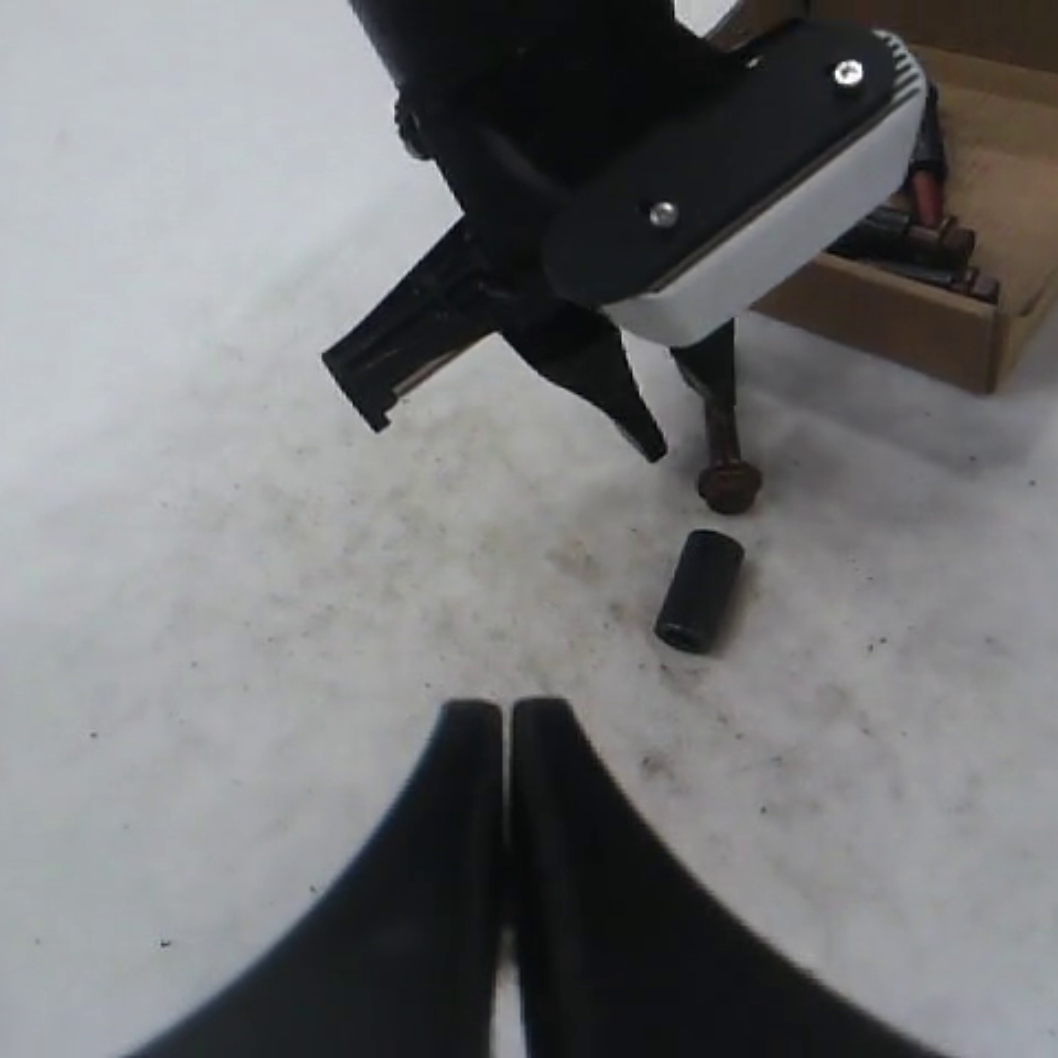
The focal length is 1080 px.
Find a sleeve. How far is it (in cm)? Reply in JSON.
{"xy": [699, 587], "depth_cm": 32.0}
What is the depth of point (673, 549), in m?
0.347
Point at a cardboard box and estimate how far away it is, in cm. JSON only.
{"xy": [900, 331], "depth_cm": 34.5}
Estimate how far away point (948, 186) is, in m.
0.395
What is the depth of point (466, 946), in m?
0.072
